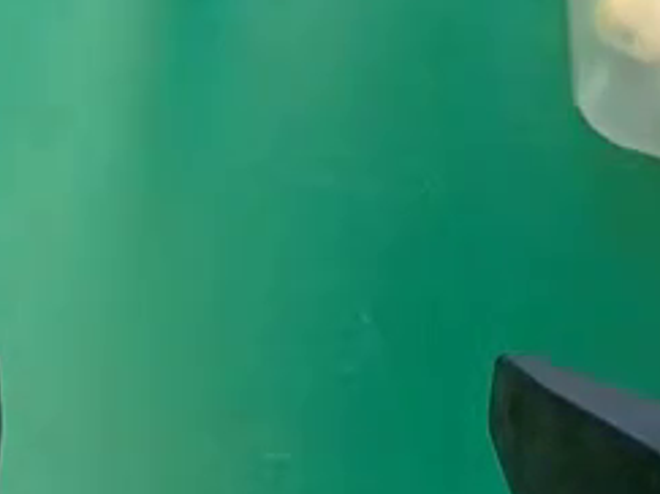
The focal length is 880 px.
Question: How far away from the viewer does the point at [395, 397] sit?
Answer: Approximately 0.313 metres

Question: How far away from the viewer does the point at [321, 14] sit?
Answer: Approximately 0.409 metres

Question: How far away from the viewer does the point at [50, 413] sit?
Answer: Approximately 0.267 metres

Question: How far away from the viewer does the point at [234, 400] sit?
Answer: Approximately 0.292 metres

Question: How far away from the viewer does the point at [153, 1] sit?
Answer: Approximately 0.379 metres

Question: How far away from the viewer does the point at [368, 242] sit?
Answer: Approximately 0.346 metres

